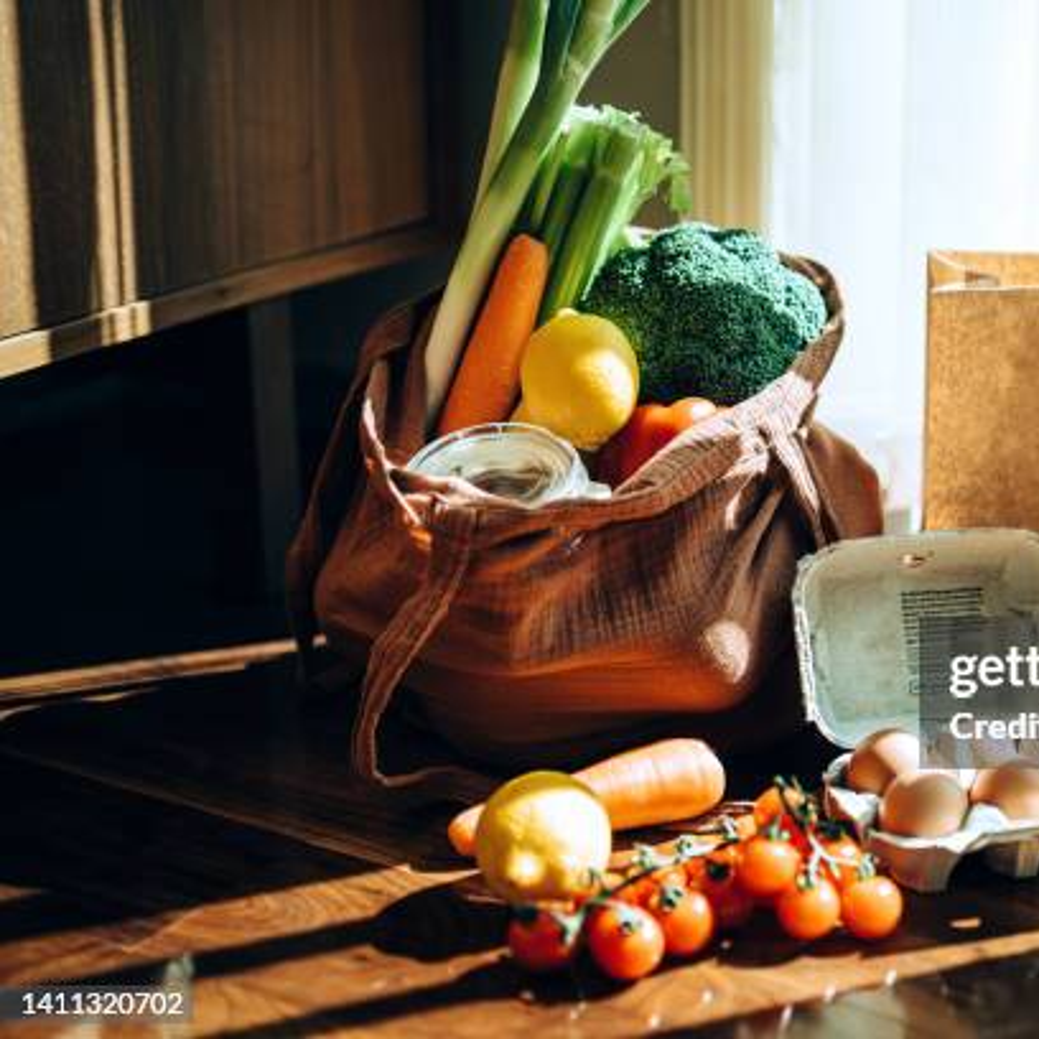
Question: Planning a pinch grasp: is the brown canvas tote bag at pixel (569, 574) narrower than the 0.6 feet finger gap? True or false?
Answer: false

Question: In this image, is the orange carrot at pixel (635, 788) narrower than 0.067 feet? True or false?
Answer: false

Question: how far away is the orange carrot at pixel (635, 788) from the camera in this shot
(Unit: feet)
Answer: 5 feet

